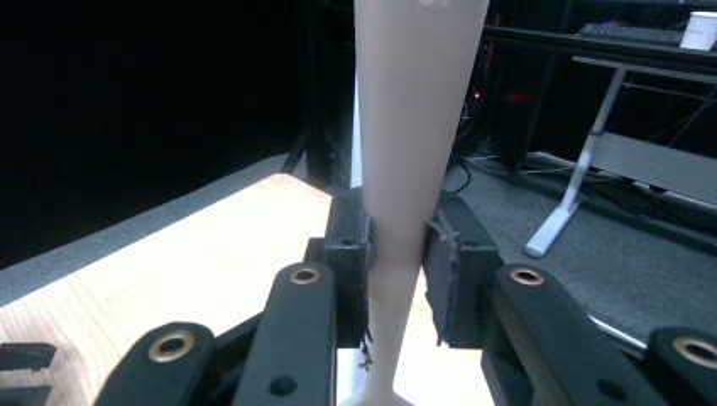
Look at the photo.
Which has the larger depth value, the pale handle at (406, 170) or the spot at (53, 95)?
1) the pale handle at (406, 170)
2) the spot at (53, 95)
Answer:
2)
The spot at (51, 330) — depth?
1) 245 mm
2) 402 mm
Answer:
2)
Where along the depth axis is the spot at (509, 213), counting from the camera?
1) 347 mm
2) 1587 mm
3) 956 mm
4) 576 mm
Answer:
2)
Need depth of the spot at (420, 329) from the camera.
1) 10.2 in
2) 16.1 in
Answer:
2)
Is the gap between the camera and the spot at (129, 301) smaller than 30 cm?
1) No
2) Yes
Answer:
1)
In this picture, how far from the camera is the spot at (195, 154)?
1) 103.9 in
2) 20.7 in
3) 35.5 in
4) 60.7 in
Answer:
4)
